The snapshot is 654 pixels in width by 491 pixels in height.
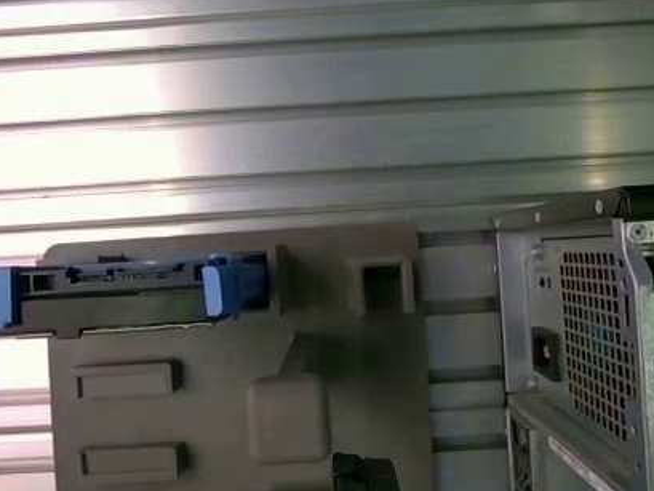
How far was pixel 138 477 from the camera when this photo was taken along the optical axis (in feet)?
1.159

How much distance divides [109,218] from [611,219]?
276mm

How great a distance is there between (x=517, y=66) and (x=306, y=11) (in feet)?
0.423

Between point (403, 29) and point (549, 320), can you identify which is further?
point (403, 29)

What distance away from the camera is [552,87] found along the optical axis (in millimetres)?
370

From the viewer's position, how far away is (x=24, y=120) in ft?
1.228

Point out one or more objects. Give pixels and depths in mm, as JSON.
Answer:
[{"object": "disk", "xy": [112, 293], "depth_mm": 217}]

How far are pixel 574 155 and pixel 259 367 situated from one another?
22.1 cm

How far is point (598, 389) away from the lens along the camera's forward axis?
0.268 metres

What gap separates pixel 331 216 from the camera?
1.217ft

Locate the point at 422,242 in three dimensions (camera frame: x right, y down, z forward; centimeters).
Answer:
(5.6, -0.2, 37.0)

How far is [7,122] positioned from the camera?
0.375 meters

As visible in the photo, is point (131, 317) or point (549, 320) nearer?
point (131, 317)

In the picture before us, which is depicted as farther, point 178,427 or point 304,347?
point 178,427

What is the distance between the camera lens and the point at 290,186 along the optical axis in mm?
371

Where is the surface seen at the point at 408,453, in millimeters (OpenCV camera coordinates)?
(46, 118, 362)

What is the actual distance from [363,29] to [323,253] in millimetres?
135

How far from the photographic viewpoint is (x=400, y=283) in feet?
1.100
